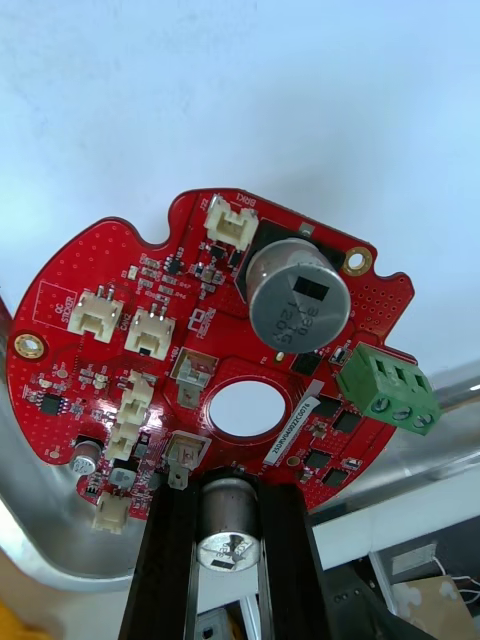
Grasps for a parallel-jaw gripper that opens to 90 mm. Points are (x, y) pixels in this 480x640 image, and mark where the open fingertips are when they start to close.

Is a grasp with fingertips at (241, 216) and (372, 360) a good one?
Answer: No

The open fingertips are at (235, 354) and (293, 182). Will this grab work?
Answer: Yes

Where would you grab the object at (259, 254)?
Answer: [[225, 347], [306, 184]]

